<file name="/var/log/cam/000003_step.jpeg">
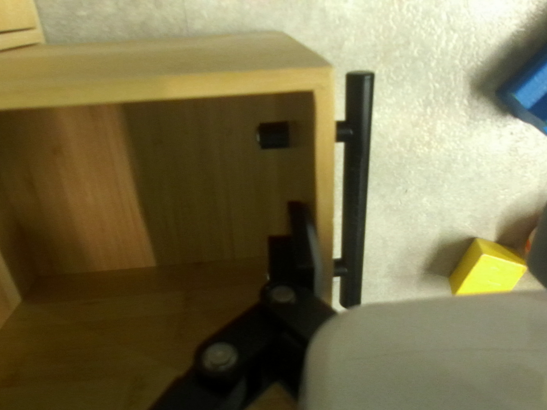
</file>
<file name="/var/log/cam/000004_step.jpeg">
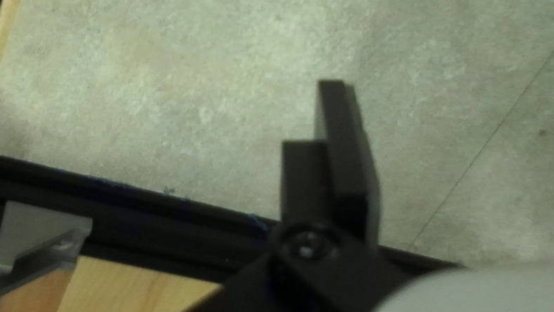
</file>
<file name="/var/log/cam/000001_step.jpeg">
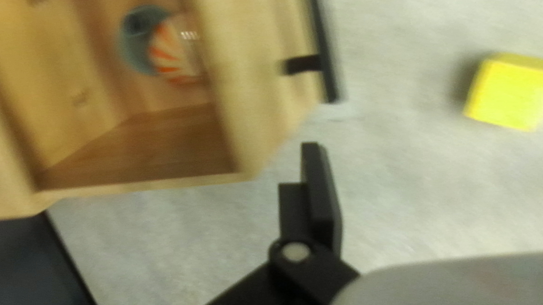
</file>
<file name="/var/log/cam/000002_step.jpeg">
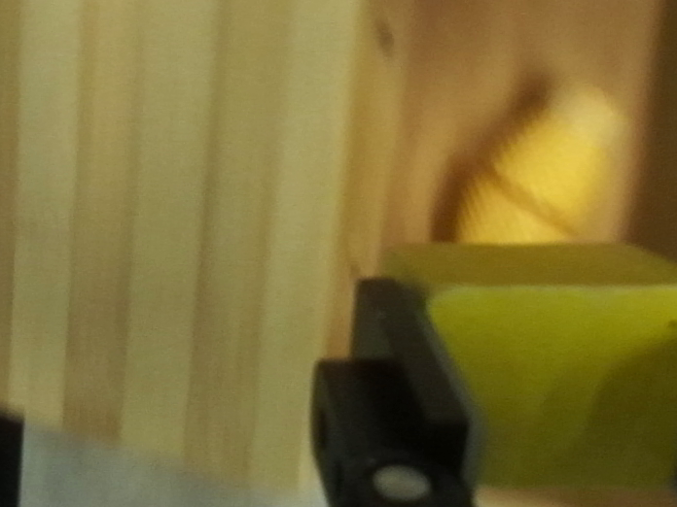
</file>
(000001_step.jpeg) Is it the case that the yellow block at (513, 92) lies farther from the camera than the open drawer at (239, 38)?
Yes.
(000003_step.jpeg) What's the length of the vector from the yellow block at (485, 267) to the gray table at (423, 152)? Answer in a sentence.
A straight line from the yellow block at (485, 267) to the gray table at (423, 152) would be 9.2 cm long.
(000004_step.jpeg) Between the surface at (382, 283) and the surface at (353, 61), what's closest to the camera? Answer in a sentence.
Weighing the surface at (382, 283) against the surface at (353, 61) for camera distance, the nearer is the surface at (382, 283).
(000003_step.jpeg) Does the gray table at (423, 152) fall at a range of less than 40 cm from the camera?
Yes.
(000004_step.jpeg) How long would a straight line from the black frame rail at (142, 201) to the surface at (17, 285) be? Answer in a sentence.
In the real scene, the black frame rail at (142, 201) and the surface at (17, 285) are separated by 5.2 cm, point to point.
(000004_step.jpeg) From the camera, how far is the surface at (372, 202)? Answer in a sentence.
The camera depth at the surface at (372, 202) is 11.6 cm.
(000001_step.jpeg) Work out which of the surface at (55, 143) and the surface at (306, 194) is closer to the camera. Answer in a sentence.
Measured from the camera, the closer of the surface at (55, 143) and the surface at (306, 194) is the surface at (306, 194).
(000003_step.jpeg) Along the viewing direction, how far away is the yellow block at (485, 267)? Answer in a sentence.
The yellow block at (485, 267) appears at a camera distance of 28.2 cm.
